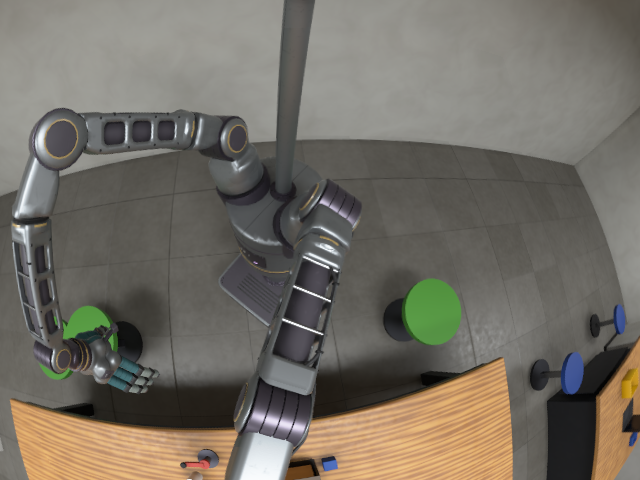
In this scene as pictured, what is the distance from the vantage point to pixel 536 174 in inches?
121.01

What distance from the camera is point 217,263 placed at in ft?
6.387

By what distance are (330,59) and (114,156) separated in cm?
220.9

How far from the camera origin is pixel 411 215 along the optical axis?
7.781ft

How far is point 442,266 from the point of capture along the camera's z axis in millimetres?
2223

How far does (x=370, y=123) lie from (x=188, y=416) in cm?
293.3

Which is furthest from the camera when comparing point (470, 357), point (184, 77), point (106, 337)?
point (470, 357)

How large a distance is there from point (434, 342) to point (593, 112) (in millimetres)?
4152

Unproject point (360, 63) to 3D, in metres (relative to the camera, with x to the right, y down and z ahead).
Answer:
(0.311, -1.356, 1.760)

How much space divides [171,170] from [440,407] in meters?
2.696

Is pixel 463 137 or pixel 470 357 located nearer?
pixel 470 357

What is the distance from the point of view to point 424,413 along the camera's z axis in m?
1.042

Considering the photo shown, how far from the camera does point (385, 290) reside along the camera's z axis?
2.064m

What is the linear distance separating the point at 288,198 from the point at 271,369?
1.979ft

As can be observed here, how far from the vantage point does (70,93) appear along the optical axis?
1.251 metres

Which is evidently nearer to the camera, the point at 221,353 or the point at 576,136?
the point at 221,353

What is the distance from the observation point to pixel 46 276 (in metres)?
0.319

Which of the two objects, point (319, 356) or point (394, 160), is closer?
point (319, 356)

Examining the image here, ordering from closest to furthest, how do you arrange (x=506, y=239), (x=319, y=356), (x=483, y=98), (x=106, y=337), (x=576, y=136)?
1. (x=319, y=356)
2. (x=106, y=337)
3. (x=483, y=98)
4. (x=506, y=239)
5. (x=576, y=136)

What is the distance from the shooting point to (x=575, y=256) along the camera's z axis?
2634 mm

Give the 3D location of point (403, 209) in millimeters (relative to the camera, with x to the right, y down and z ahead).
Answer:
(762, -278, 2382)

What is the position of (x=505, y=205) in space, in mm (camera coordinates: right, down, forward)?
(2193, -408, 2666)

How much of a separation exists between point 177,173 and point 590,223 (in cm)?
606.8
